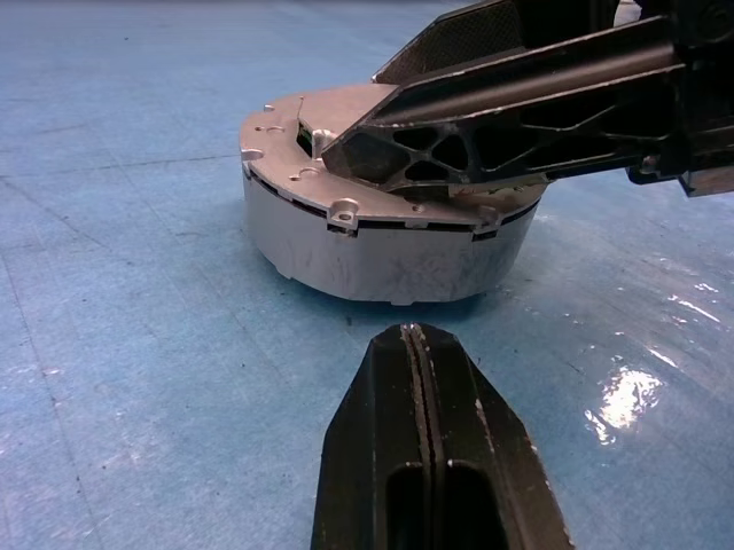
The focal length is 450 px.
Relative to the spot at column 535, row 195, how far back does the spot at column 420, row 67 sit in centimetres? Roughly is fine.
Just about 2 centimeters.
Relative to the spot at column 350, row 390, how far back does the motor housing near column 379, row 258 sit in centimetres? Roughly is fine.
Just about 4 centimeters.
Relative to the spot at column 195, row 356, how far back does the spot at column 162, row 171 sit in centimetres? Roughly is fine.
Just about 7 centimeters.
